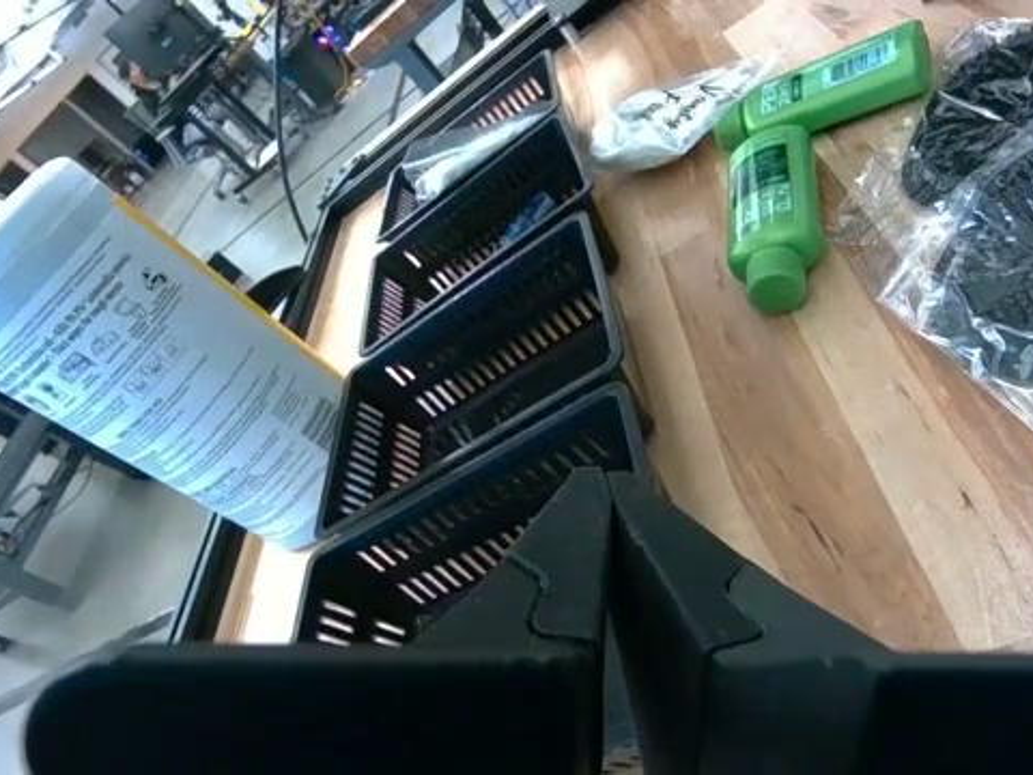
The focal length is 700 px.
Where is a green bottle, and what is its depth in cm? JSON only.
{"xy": [876, 74], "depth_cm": 30.5}
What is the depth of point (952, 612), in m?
0.180
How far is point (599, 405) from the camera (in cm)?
23.7
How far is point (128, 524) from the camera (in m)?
3.108
